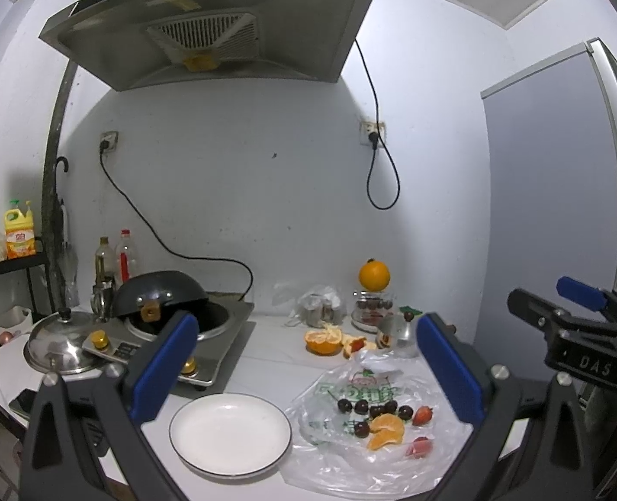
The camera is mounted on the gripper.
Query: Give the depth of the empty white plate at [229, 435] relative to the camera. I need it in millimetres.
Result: About 326 millimetres.
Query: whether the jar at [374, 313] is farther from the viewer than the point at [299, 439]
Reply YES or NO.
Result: YES.
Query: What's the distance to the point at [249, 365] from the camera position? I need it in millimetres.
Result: About 563 millimetres.
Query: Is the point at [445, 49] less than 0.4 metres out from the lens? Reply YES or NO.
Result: NO.
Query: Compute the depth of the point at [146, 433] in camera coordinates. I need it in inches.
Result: About 11.4 inches.
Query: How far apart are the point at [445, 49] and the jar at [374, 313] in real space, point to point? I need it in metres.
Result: About 1.171 metres.
